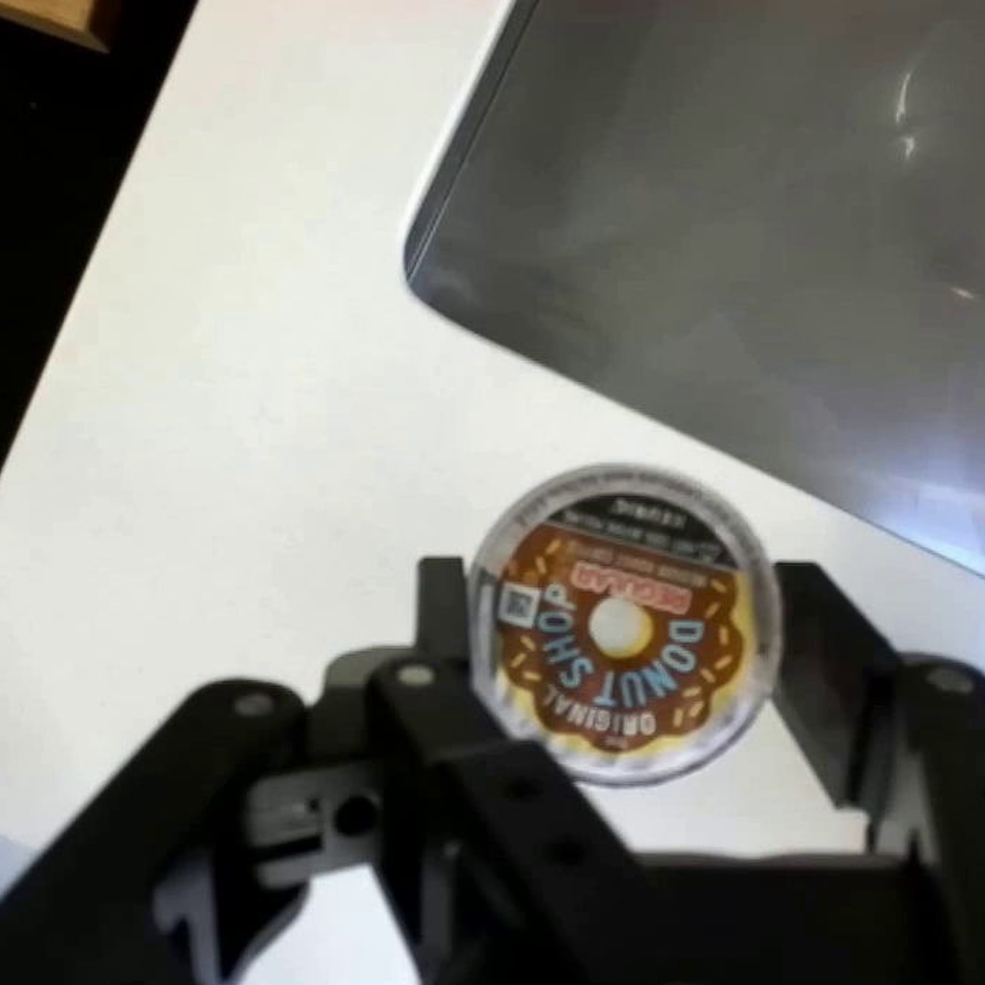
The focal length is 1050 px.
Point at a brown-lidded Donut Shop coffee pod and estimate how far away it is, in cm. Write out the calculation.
Pixel: (623, 586)
Endpoints: (625, 465), (625, 784)
Size in the image = 784 - 465 = 319 px
Real size ≈ 4.9 cm
Depth = focal length · real size / size in the image = 1050 · 4.9 / 319 = 16.1 cm
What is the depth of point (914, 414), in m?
0.486
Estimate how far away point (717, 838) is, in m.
0.330
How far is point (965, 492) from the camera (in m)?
0.491
